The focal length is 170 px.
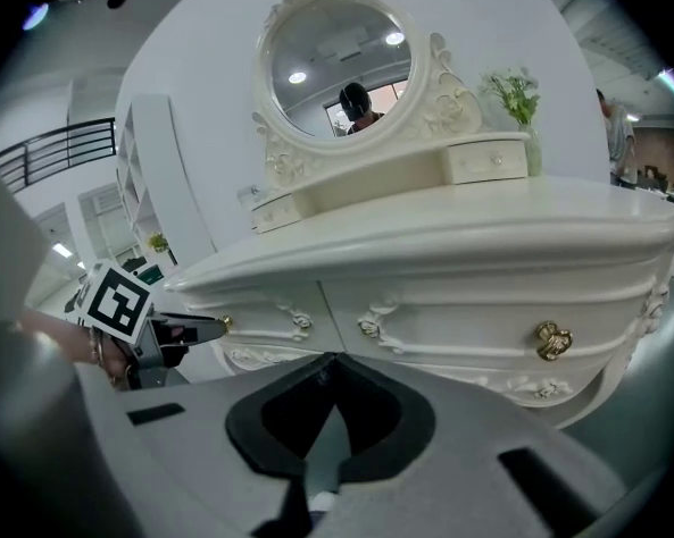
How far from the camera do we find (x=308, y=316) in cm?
19.4

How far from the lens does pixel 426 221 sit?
0.339 ft

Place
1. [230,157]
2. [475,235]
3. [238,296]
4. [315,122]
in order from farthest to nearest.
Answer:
[230,157] > [315,122] > [238,296] > [475,235]

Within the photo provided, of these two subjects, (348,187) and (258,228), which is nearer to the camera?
(348,187)

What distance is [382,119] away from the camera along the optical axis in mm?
347

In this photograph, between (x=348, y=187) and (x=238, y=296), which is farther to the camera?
(x=348, y=187)

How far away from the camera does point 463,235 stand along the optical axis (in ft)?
0.266

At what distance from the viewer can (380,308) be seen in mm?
146

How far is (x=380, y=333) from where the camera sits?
160 millimetres

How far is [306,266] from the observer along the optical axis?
0.137 metres

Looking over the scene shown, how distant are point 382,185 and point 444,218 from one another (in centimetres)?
35.3

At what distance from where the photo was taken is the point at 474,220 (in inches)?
3.17

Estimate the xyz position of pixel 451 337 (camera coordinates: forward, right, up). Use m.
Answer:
(0.130, 0.102, -0.061)

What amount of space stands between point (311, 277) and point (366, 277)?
0.156 ft

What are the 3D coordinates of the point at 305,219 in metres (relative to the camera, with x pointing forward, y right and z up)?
(0.442, -0.085, 0.132)

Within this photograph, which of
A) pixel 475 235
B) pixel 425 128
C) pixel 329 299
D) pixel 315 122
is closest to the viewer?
pixel 475 235

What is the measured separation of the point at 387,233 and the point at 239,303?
0.742 ft

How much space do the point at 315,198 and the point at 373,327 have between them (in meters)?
0.411

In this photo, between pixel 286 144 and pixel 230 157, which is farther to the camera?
pixel 230 157

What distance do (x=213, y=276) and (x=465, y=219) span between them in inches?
10.50

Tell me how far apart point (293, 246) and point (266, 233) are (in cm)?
38.0

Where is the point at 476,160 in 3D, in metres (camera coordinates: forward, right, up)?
(0.240, 0.267, 0.208)

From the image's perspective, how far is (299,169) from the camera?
19.32 inches
